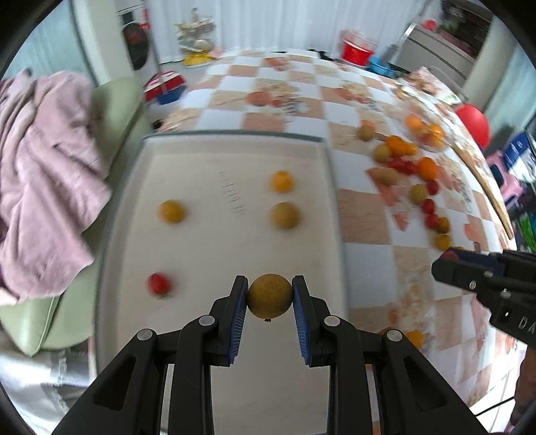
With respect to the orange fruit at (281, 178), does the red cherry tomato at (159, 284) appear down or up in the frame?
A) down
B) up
A
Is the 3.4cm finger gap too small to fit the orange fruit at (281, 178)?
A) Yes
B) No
B
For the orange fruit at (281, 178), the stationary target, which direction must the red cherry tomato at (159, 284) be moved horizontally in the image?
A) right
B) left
A
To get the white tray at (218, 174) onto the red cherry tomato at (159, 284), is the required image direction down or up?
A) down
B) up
A
